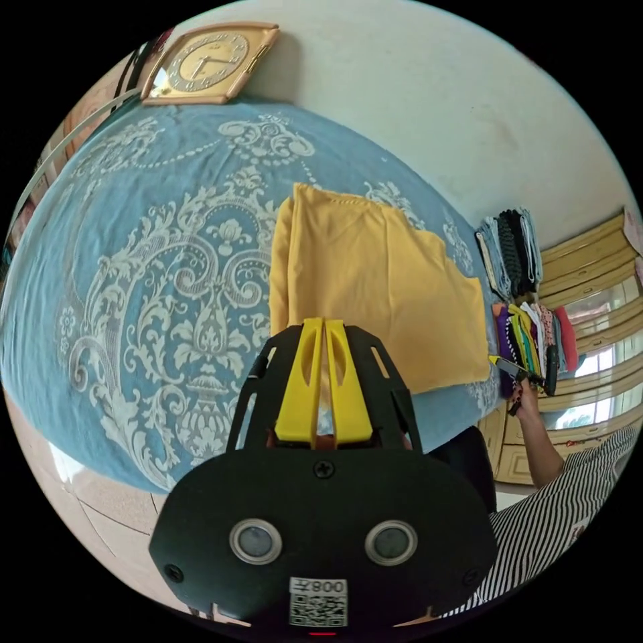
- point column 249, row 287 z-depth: 9in
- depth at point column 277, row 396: 3in
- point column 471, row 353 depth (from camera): 18in
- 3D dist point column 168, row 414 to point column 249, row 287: 7in
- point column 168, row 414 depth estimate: 6in
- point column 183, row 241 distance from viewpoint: 8in
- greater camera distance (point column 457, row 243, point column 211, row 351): point column 457, row 243
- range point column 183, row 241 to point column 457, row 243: 35in
